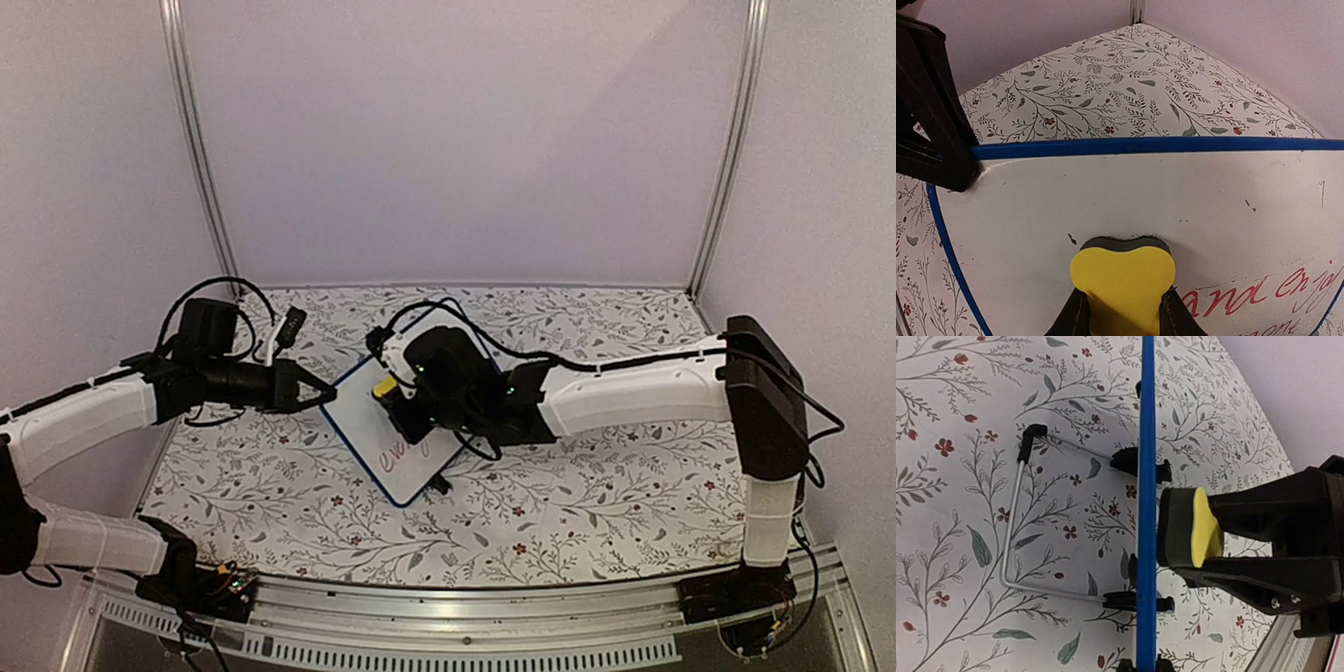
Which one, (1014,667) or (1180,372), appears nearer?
(1014,667)

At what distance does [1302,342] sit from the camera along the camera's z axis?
61.6 centimetres

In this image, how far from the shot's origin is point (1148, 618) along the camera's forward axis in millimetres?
86

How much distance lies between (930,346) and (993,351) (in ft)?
0.231

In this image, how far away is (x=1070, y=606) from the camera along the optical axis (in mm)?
258

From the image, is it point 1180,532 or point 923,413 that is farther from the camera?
point 923,413

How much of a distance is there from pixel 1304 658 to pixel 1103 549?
1.444 ft

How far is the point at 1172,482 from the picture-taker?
39.3cm

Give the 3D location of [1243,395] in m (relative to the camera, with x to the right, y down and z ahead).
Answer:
(0.281, -0.252, 0.659)

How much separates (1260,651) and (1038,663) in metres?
0.319

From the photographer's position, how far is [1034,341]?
0.340 m

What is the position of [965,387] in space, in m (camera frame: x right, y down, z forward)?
(-0.151, -0.112, 0.266)

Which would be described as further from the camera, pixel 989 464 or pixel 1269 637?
pixel 1269 637

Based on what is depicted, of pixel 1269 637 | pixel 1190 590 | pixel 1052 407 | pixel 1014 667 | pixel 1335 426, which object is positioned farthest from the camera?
pixel 1335 426

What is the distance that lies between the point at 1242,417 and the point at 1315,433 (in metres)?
0.242

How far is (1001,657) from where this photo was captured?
0.209 m

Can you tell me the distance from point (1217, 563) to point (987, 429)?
0.232 meters

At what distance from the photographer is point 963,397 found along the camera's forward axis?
0.263 metres

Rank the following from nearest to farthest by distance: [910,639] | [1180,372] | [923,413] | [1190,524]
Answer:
[1190,524] < [910,639] < [923,413] < [1180,372]

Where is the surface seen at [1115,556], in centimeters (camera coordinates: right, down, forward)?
(-0.5, 5.1, 30.3)

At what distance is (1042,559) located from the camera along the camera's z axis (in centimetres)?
25.8

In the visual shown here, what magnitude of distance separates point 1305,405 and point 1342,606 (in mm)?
712

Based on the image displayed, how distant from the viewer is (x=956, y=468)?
24.0cm
